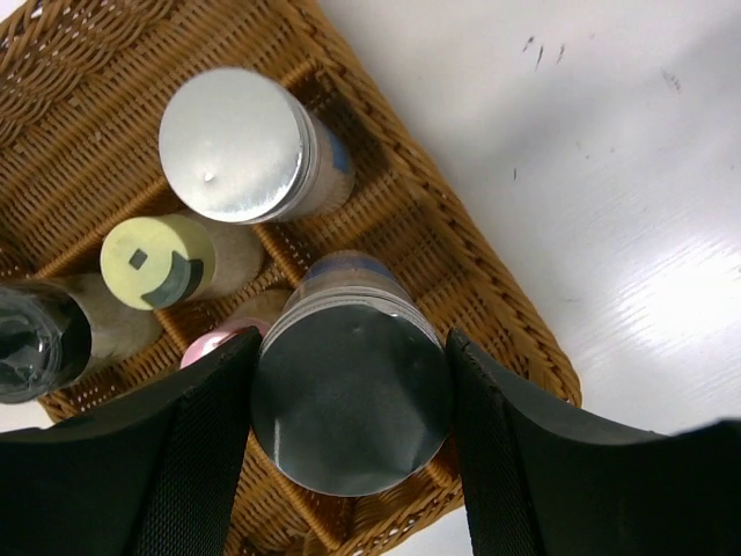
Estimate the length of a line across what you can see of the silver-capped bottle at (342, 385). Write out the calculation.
True size ≈ 5.8 cm
Edge pixels: (261, 446), (428, 321)
Apparent size = √((428 − 261)² + (446 − 321)²) = 209 px
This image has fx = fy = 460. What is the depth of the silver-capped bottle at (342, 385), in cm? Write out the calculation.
Distance from the camera = focal length × true size / apparent size = 460 × 5.8 / 209 = 12.8 cm
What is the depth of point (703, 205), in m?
0.31
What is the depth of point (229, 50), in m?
0.31
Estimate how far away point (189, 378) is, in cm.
9.8
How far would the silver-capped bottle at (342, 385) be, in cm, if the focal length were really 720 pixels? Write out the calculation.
Distance from the camera = focal length × true size / apparent size = 720 × 5.8 / 209 = 20.0 cm
